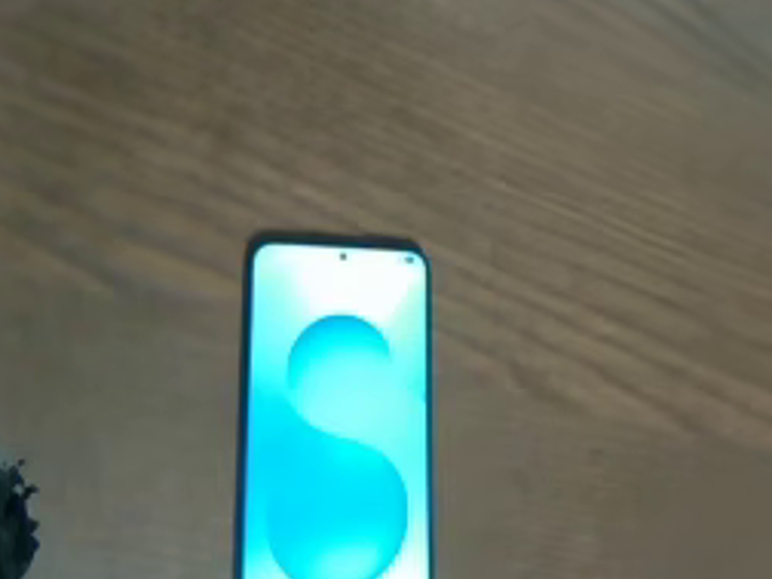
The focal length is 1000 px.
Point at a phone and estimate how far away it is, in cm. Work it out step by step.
Pixel: (332, 522)
Opposite edges: (240, 459), (430, 459)
Size in the image = 430 - 240 = 190 px
Actual size ≈ 7.4 cm
Depth = focal length × actual size / size in the image = 1000 × 7.4 / 190 = 38.9 cm
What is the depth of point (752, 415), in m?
0.494
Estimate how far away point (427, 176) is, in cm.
43.0
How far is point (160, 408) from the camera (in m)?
0.353
